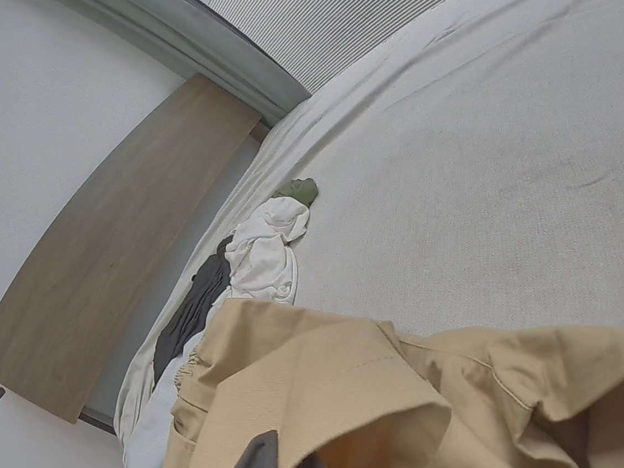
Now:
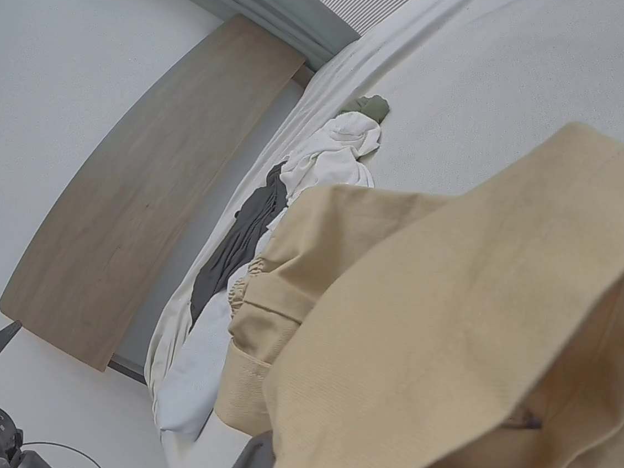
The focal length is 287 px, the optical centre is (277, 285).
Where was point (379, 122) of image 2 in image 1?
[308, 206]
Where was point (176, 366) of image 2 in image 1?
[141, 423]
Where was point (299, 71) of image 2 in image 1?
[255, 127]
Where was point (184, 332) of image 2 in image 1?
[148, 390]
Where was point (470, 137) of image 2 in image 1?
[368, 237]
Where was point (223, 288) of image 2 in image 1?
[179, 353]
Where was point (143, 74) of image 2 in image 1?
[108, 134]
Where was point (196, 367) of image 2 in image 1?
[158, 425]
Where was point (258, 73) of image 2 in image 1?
[216, 133]
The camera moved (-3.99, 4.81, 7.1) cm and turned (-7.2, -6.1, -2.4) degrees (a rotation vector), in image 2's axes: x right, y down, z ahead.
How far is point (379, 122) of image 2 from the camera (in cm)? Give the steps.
Same point in image 1: (308, 206)
Lens distortion: too large to triangulate
Depth ≈ 37.1 cm
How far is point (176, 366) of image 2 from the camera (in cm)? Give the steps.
Same point in image 1: (141, 423)
Lens distortion: too large to triangulate
Depth ≈ 43.1 cm
